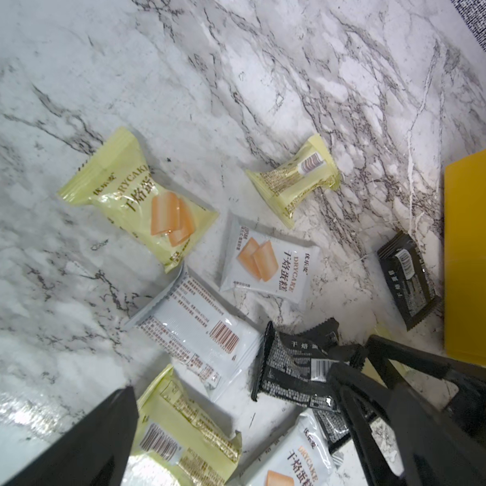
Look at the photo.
I need the approach-axis distance from the fingertips to the black packet seen at x=409, y=280.
(A) 153 millimetres (B) 320 millimetres
A
how far in front of the tool tip is the pale yellow packet seen at x=114, y=184, along the approach
(A) 130 millimetres (B) 91 millimetres
B
Give me the side offset to the pale yellow packet seen at x=114, y=184, measured from the fingertips.
(A) left 83 millimetres (B) right 83 millimetres
A
How far is the black packet seen at x=409, y=280 laterally from where the fingertips are?
(A) right 140 millimetres (B) left 140 millimetres
A
